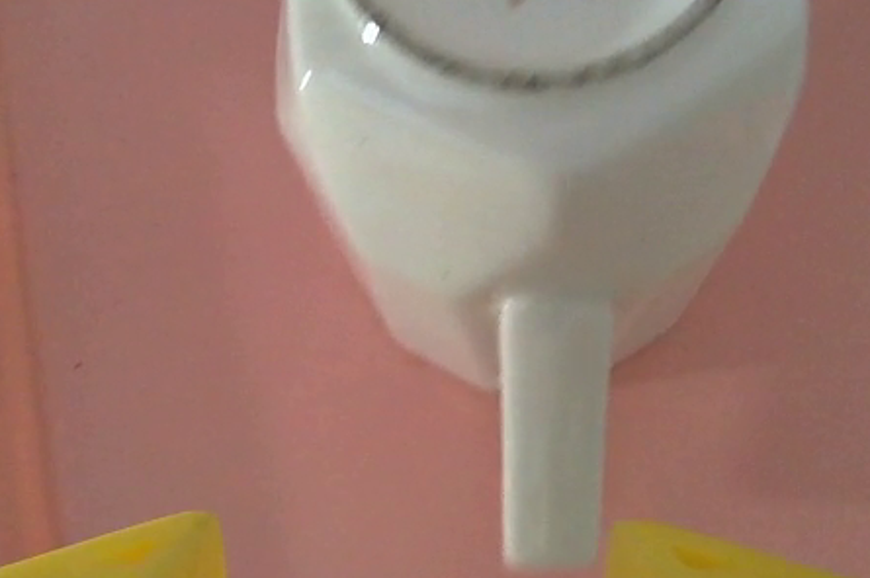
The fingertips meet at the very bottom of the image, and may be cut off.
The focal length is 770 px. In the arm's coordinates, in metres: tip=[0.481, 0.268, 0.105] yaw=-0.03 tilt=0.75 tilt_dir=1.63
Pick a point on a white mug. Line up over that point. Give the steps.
White mug: at (542, 32)
Going straight down, the gripper lands at: (447, 534)
Gap right in the picture ≈ 0.015 m
Gap up in the picture ≈ 0.054 m
Picture right, in the arm's axes = (cos(yaw), sin(yaw)) = (cos(-0.03), sin(-0.03)) = (1.000, -0.030)
Picture up, in the arm's axes = (-sin(yaw), cos(yaw)) = (0.030, 1.000)
Move = gap right × picture right + gap up × picture up = 0.015 × (1.000, -0.030) + 0.054 × (0.030, 1.000) = (0.017, 0.054) m
New position = tip + move = (0.481, 0.268) + (0.017, 0.054) = (0.498, 0.322) m
Length of the move = √(0.017² + 0.054²) = 0.057 m
Lined up before moving (within 0.02 m)? 0.057 ≥ 0.02, so no
